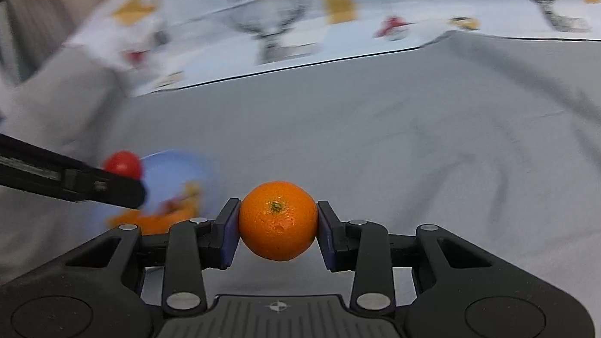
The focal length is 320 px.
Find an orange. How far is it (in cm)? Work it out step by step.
Location: (278, 215)
Opposite edges: (278, 181), (278, 260)
Apparent span = 260 - 181 = 79 px
True span ≈ 3.2 cm
Distance from the camera = focal length · true span / apparent span = 320 · 3.2 / 79 = 13.0 cm
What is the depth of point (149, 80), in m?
0.690
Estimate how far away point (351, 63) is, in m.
0.532
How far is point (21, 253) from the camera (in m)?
0.326
